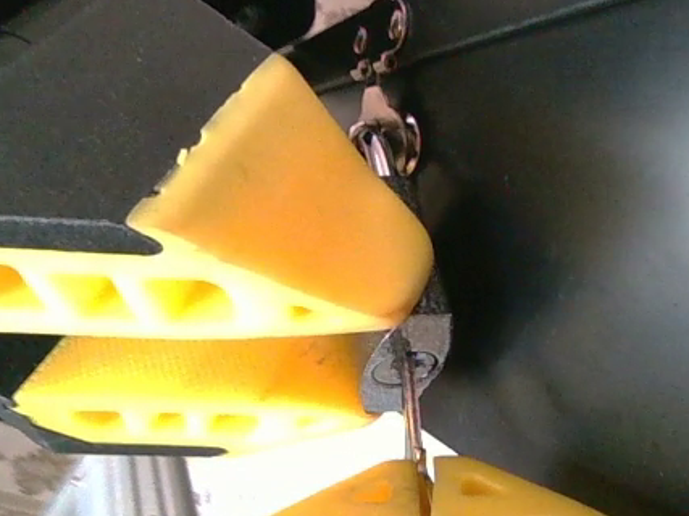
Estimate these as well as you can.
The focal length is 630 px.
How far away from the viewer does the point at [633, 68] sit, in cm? Approx. 7.2 cm.
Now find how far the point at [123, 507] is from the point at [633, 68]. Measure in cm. Approx. 60.5 cm.
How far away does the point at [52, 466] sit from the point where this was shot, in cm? Approx. 71.8 cm.
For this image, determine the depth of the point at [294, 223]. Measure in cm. Approx. 8.0 cm.
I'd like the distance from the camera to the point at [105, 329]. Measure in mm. Approx. 86 mm.
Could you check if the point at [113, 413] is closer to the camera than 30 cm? Yes.
